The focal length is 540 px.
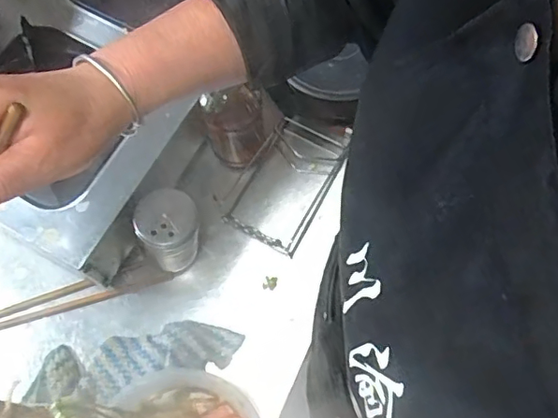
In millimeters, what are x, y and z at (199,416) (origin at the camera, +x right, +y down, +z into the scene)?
(-77, 202, 537)

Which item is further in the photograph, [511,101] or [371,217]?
[371,217]

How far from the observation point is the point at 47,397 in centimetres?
58.0

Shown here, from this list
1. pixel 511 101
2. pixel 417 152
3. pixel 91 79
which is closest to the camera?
pixel 511 101

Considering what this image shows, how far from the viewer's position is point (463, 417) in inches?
8.62

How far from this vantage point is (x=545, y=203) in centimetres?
17.6

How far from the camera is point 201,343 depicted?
23.20 inches

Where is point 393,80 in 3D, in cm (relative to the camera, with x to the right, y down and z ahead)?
(5.9, -6.6, 27.5)

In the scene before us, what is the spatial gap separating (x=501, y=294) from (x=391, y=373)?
0.231 ft

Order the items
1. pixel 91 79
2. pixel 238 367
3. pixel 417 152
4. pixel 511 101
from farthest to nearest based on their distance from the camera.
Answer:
1. pixel 238 367
2. pixel 91 79
3. pixel 417 152
4. pixel 511 101

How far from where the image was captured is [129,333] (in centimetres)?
61.9

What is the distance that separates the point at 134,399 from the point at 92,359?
0.110 metres

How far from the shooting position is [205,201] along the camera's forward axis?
650 millimetres

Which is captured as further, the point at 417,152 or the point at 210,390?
the point at 210,390

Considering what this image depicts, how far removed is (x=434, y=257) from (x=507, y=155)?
55 mm

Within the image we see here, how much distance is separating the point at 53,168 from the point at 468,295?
0.689ft

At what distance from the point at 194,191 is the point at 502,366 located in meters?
0.490

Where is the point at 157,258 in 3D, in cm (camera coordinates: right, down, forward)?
(-14.2, 5.8, 63.6)

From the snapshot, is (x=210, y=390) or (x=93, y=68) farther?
(x=210, y=390)

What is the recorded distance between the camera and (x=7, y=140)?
26.4 centimetres

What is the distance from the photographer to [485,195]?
0.711 feet

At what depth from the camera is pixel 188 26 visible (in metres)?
0.331

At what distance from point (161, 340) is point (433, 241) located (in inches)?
15.96
